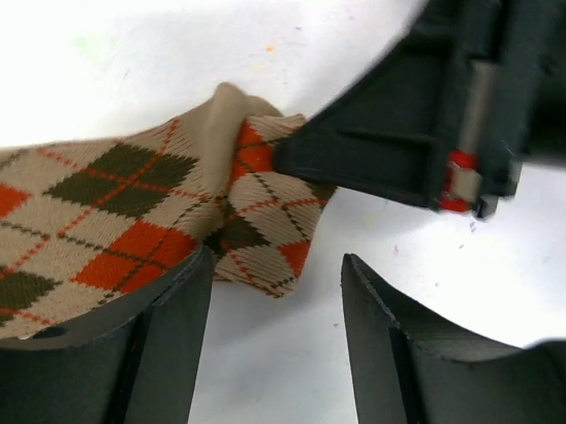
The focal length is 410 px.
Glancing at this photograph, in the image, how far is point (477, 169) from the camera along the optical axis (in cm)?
12.4

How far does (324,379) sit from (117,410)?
166 mm

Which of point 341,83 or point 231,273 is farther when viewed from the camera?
point 341,83

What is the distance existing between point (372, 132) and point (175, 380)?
11.3 centimetres

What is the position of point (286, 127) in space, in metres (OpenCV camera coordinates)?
(0.002, -0.040, 0.190)

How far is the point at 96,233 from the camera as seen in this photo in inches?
7.02

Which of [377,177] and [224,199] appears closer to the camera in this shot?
[377,177]

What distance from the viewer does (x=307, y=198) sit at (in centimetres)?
18.2

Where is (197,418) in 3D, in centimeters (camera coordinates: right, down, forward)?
(-4.1, 10.0, 19.5)

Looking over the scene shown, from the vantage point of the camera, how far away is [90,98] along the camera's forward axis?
0.603 feet

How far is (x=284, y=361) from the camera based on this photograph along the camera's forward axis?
212 mm

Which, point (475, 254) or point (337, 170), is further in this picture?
point (475, 254)

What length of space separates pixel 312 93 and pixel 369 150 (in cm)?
7.5

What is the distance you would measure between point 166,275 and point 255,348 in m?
0.106

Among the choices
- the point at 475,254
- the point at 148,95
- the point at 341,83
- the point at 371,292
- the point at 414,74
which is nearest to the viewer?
the point at 371,292

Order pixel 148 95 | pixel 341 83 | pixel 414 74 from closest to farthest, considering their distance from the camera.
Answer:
pixel 414 74
pixel 148 95
pixel 341 83

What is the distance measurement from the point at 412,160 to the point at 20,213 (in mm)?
162

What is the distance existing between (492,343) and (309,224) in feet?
0.385

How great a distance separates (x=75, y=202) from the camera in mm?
177

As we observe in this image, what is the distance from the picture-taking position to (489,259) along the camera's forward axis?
0.876 ft

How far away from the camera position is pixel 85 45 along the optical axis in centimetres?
18.4

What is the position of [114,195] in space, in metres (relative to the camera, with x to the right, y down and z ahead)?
(-0.075, -0.007, 0.181)

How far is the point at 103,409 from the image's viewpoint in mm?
67
